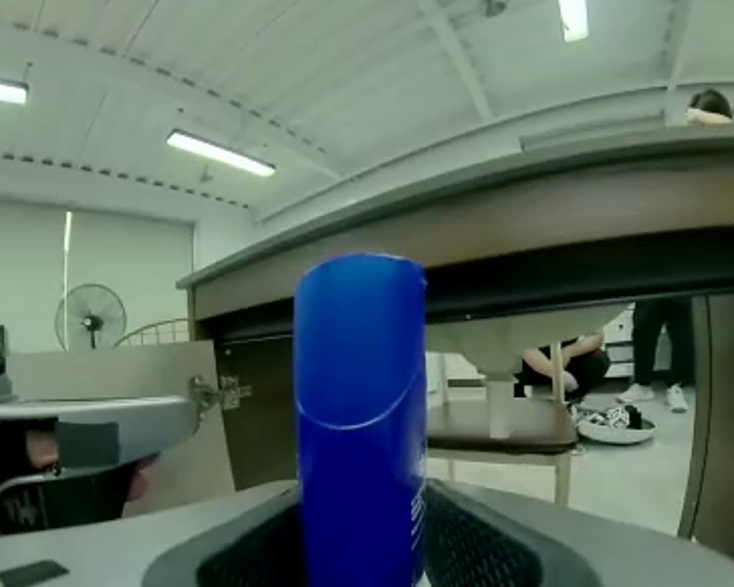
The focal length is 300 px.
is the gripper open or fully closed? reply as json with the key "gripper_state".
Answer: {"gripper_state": "open"}
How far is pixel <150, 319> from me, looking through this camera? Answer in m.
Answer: 3.53
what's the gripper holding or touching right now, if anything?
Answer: it looks like it's holding a blue cylindrical container between its dark textured pads.
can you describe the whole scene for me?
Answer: it's an indoor room with a white ribbed ceiling and bright strip lights, seen from low down near a wooden table or cabinet. there's a fan over on the left, and a few people are partly visible on the right, one of them crouching. a seat with wooden legs and a round tray-like thing on the floor can be seen under the table.
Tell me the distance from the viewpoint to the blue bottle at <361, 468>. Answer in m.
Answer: 0.07
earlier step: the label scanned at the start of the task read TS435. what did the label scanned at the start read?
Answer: it read TS435
